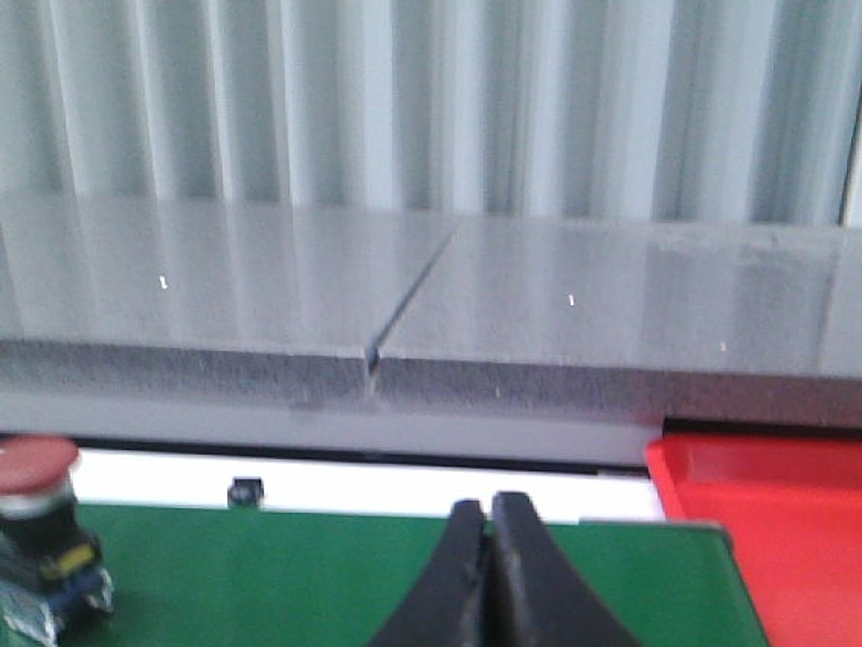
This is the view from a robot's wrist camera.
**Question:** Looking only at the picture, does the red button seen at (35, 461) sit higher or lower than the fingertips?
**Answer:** higher

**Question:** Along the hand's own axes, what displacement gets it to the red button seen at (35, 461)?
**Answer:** left: 17.8 centimeters, down: 7.4 centimeters and forward: 16.2 centimeters

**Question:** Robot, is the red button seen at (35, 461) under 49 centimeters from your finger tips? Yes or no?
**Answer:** yes

